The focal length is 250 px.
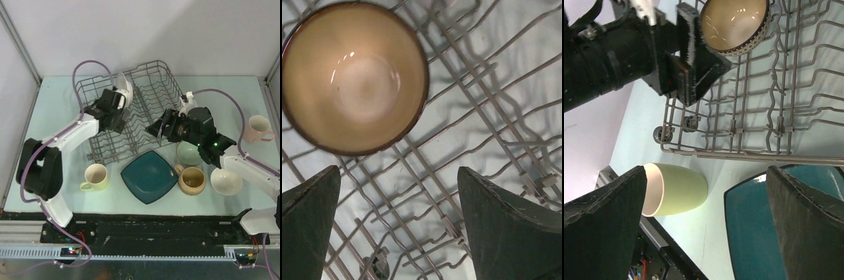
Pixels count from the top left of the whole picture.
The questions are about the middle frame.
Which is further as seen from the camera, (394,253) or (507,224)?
(394,253)

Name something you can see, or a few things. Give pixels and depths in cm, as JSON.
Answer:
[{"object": "brown bowl", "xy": [353, 76], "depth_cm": 23.1}]

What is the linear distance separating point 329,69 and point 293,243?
167 mm

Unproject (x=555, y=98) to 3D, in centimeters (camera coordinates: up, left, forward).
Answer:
(3.5, -11.4, 22.4)

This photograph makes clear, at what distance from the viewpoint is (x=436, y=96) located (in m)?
0.236

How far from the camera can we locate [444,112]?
0.239 m

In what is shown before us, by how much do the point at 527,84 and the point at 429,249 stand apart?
18.8cm

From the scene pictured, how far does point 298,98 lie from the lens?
0.189 meters

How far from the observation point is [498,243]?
90mm

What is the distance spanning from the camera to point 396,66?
0.218 metres

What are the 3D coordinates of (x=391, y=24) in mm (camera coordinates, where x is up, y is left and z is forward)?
(86, 23, 185)

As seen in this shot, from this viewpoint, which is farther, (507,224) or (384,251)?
(384,251)

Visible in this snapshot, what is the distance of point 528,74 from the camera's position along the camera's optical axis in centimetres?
22.3

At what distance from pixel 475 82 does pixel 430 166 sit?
3.54 inches

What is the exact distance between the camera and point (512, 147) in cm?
23.6

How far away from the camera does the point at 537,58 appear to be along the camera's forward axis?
220 mm

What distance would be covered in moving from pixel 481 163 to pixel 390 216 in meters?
0.111

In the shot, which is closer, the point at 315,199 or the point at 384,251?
the point at 315,199
